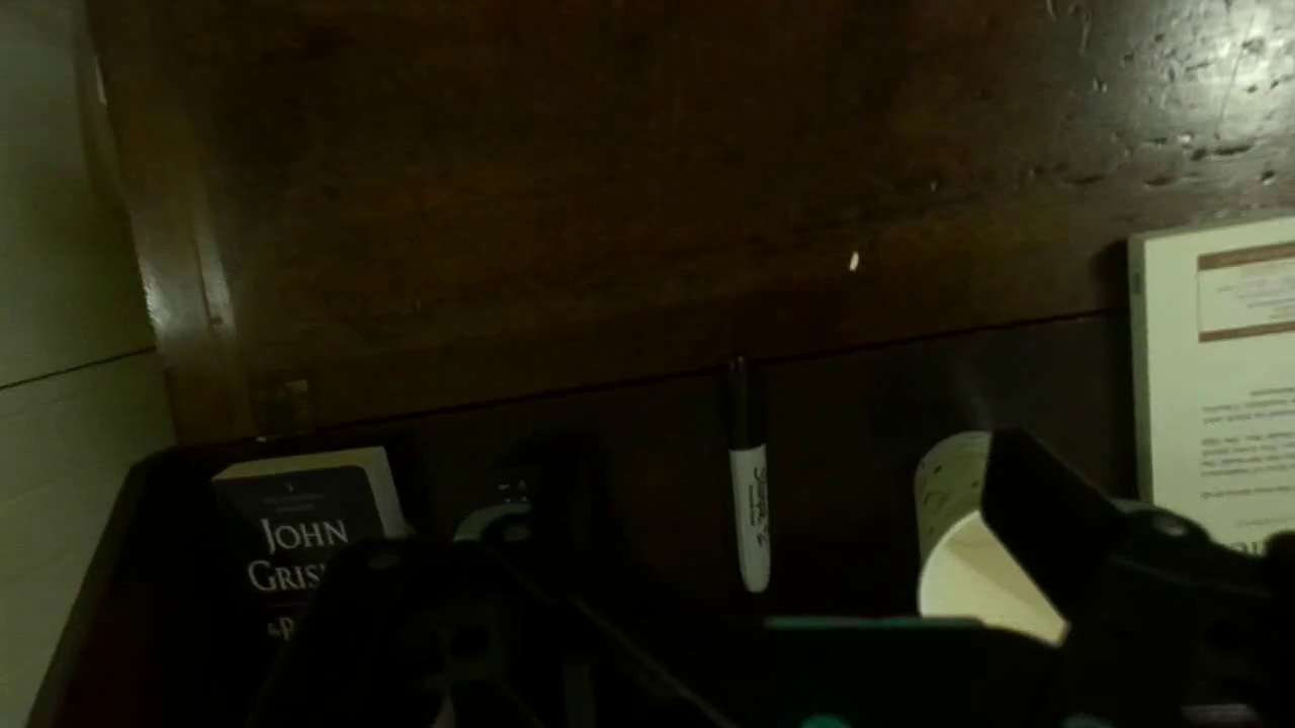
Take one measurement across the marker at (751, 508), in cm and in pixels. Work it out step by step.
Actual span ~ 13.3 cm
Endpoints: (740, 357), (758, 592)
Apparent span = sqrt((758 - 740)**2 + (592 - 357)**2) = 236 px
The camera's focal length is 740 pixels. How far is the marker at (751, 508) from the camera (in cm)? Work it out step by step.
Depth = focal length * actual span / apparent span = 740 * 13.3 / 236 = 41.7 cm
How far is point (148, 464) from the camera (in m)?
0.476
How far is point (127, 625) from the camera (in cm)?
41.9
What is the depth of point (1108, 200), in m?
0.345
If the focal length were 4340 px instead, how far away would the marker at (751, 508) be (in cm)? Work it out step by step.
Depth = focal length * actual span / apparent span = 4340 * 13.3 / 236 = 244.6 cm
